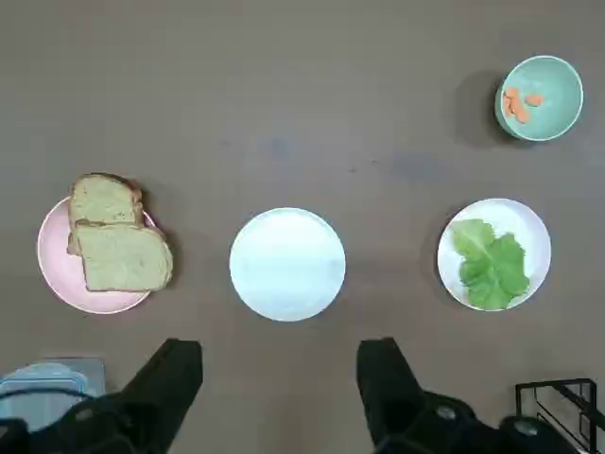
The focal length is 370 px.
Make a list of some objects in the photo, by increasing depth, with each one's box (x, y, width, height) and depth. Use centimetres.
1. bread slice: [67, 173, 77, 82]; 54.3 cm
2. mint green bowl: [495, 55, 88, 86]; 54.7 cm
3. clear plastic container: [0, 362, 96, 69]; 54.9 cm
4. bread slice: [74, 220, 99, 71]; 55.9 cm
5. green lettuce leaf: [451, 219, 78, 91]; 58.3 cm
6. white plate: [230, 208, 116, 114]; 58.4 cm
7. pink plate: [37, 197, 112, 117]; 58.8 cm
8. white plate: [437, 199, 114, 111]; 59.0 cm
9. black wire basket: [515, 378, 90, 76]; 62.8 cm

